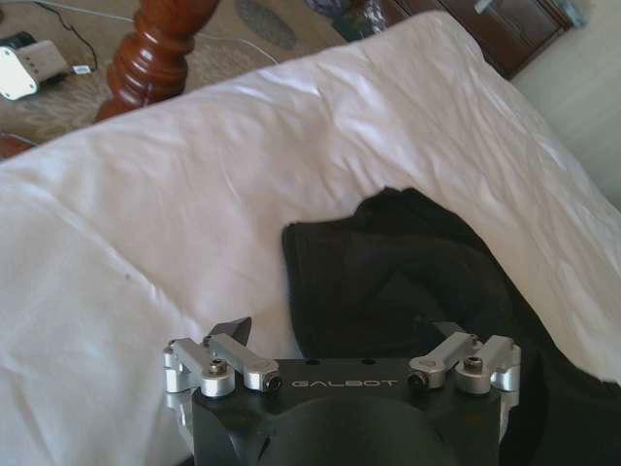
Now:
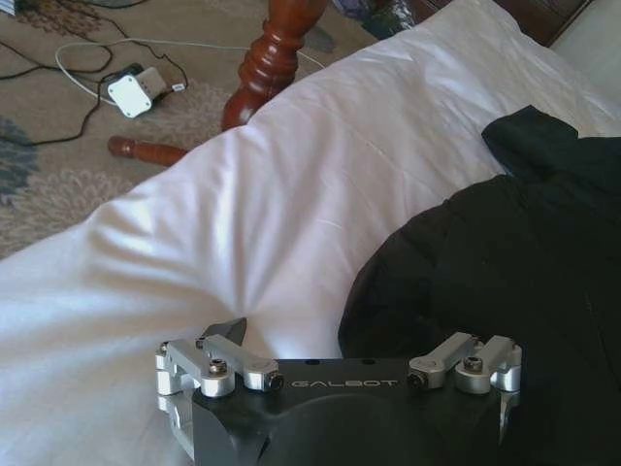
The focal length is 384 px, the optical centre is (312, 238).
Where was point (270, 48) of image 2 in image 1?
[142, 50]
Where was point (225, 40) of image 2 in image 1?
hidden
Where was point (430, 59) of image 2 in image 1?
[347, 95]
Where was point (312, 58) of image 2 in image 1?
[267, 53]
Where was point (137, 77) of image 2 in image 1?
[20, 50]
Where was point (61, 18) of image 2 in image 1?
out of view
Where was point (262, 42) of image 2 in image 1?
[132, 41]
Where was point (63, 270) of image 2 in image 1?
out of view
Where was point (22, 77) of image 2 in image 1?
out of view
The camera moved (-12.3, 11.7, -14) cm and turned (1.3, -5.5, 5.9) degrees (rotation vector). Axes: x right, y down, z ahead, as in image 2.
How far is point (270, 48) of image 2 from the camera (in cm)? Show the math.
Match in image 1: (142, 50)
Lens distortion: small
Corrected for the turn = (142, 50) rotated by (-1.3, 5.5, -5.9) degrees = (169, 83)
Parallax in x = 169 - 270 = -101 px
Pixels from centre = 169 - 312 = -143 px
Depth = (focal length * move right - pixels from centre * move ahead) / parallax = (384 * (-12.3) - (-143) * (-14)) / (-101) = (-4723.2 - 2002) / (-101) = -6725.2 / (-101) = 66.6 cm
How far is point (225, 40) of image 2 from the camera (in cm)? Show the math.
Match in image 1: hidden, so can't triangulate
Depth ≈ 165.9 cm
